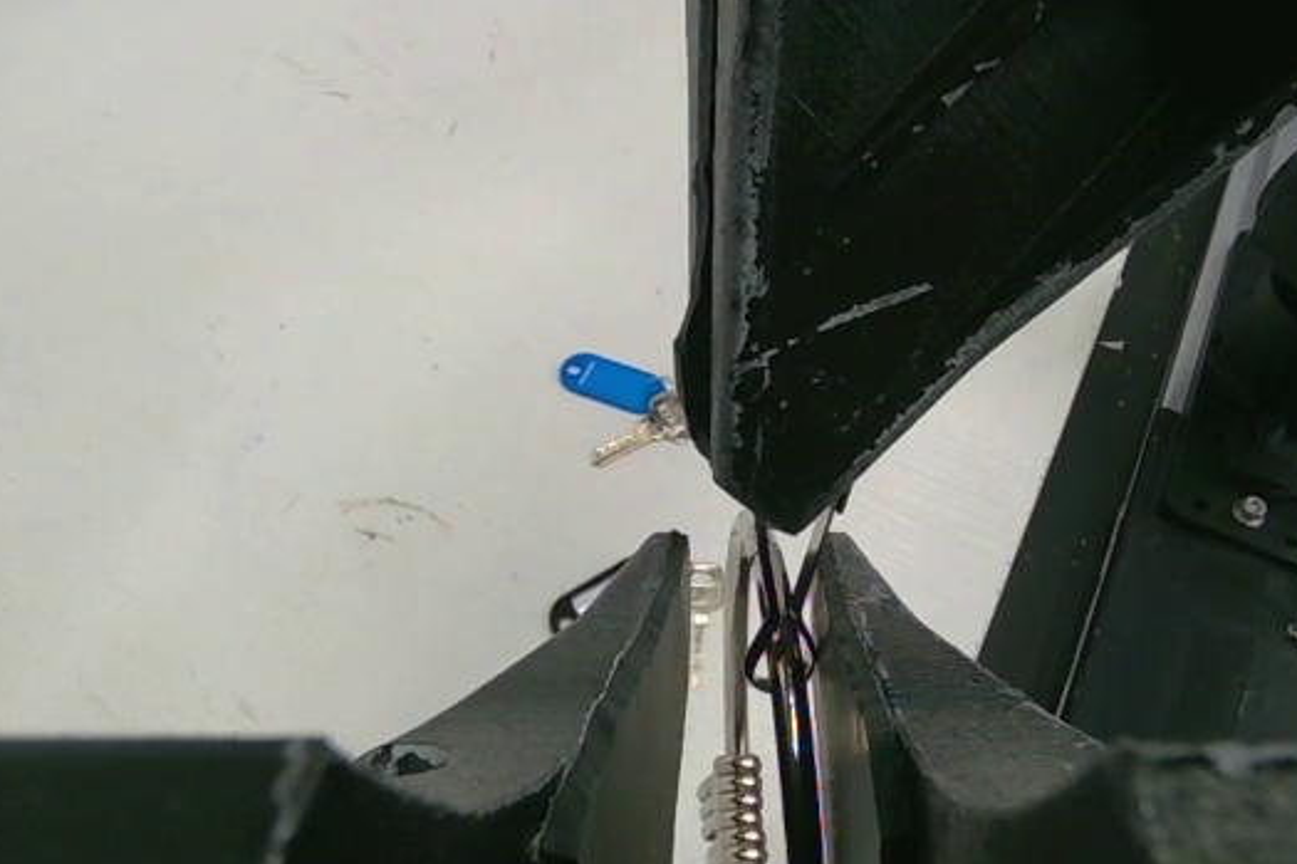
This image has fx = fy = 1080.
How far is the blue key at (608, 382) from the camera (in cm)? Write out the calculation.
Real size: about 4.3 cm
Edges: (564, 367), (655, 398)
Size in pixels = sqrt((655 - 564)^2 + (398 - 367)^2) = 96 px
Distance = focal length * real size / size in pixels = 1080 * 4.3 / 96 = 48.4 cm
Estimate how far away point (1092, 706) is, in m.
0.410
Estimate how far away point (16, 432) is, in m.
0.431
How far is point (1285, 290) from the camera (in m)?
0.454
